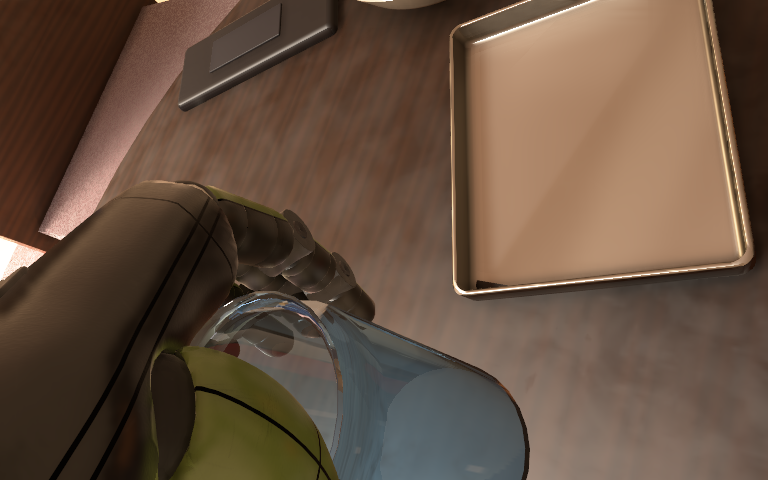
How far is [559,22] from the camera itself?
43.6 cm

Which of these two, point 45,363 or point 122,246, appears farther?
point 122,246

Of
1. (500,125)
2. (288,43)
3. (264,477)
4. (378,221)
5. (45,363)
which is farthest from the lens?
(288,43)

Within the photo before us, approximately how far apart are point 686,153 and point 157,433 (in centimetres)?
36.2

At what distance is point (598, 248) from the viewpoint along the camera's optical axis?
377 millimetres

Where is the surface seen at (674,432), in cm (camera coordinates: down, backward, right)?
(10.6, -32.0, 16.0)

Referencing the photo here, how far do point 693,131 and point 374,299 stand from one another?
0.252m

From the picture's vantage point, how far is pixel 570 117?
1.350 ft

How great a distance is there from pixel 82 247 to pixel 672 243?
1.109ft

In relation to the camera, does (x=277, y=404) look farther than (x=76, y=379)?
Yes

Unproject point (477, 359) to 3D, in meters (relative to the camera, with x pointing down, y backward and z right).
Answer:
(0.082, -0.397, 0.064)

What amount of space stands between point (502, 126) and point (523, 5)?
91 millimetres

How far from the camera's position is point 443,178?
470 millimetres

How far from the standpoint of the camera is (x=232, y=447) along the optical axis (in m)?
0.093

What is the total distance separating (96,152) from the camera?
3.493ft

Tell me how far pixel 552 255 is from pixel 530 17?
18.9 cm

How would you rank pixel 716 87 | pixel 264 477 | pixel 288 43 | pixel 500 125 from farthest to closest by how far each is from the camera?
pixel 288 43 → pixel 500 125 → pixel 716 87 → pixel 264 477

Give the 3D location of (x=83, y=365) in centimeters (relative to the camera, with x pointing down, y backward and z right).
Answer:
(1.7, -7.9, -4.1)

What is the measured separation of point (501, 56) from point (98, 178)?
822 millimetres

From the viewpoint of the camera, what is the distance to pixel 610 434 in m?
0.337

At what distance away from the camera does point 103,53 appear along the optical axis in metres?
1.139

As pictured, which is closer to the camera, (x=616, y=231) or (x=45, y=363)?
(x=45, y=363)

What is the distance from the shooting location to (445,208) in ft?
1.502
